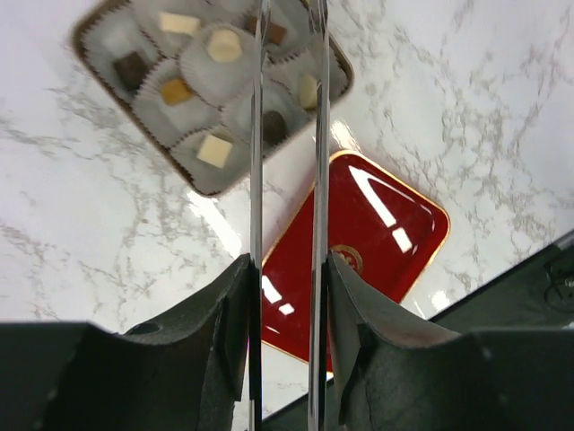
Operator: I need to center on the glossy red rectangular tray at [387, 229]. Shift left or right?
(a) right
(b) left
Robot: (a) right
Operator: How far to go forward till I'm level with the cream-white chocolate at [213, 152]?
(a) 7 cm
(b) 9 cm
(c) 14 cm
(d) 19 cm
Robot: (d) 19 cm
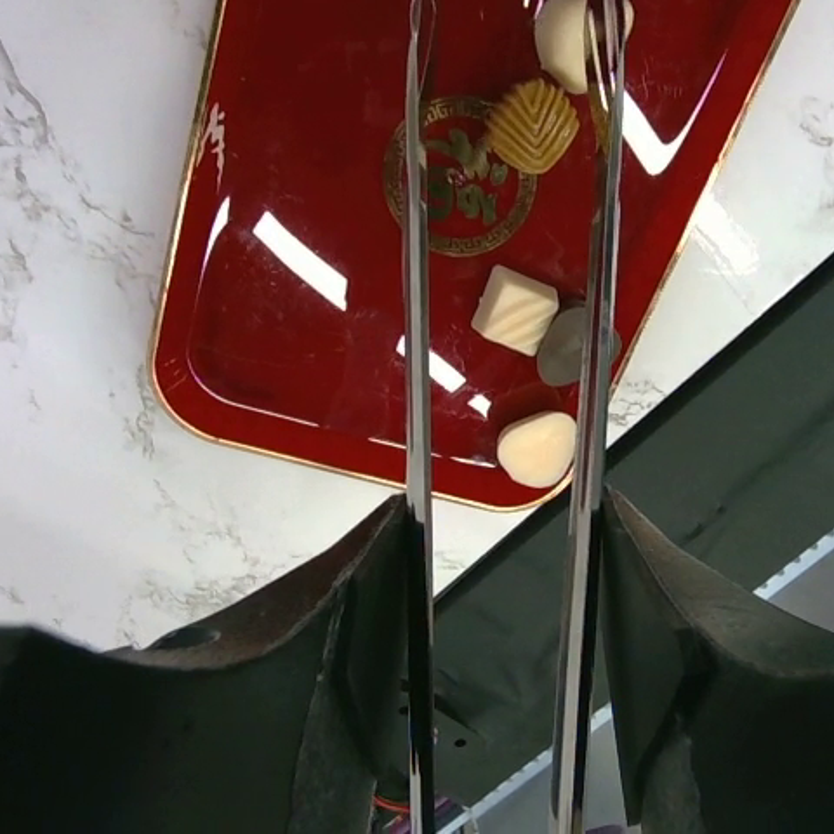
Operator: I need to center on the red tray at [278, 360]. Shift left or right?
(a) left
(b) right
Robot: (a) left
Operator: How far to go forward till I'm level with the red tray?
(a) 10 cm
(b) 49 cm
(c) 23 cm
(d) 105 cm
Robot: (a) 10 cm
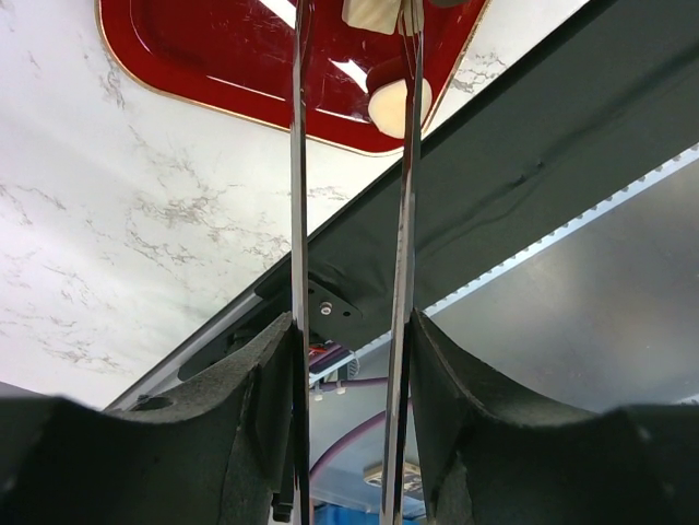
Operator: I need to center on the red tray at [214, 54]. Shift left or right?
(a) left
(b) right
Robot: (a) left
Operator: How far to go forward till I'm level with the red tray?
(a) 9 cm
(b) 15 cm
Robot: (b) 15 cm
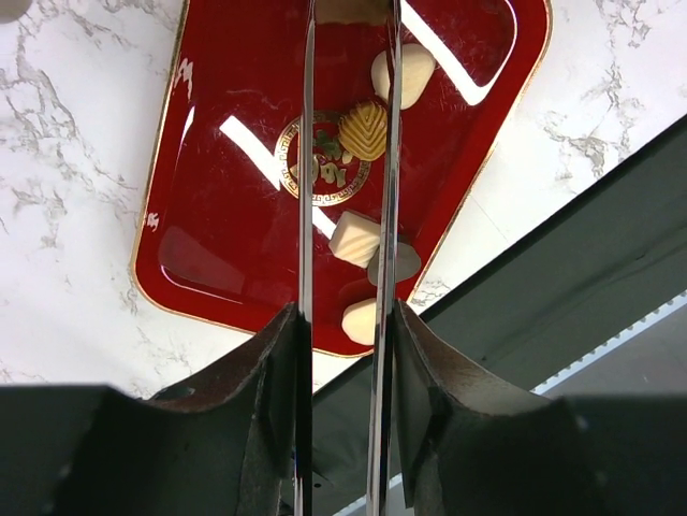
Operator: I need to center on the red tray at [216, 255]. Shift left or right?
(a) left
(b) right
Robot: (a) left
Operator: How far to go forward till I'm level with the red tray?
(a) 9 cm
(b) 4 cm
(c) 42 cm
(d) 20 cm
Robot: (a) 9 cm
